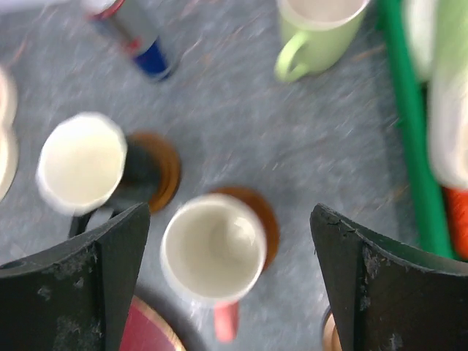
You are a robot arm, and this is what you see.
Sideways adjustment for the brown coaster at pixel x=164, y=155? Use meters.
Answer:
0.079 m to the left
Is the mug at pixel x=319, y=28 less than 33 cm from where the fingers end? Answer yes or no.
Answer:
Yes
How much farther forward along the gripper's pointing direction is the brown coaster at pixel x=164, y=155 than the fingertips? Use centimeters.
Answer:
16.3 cm
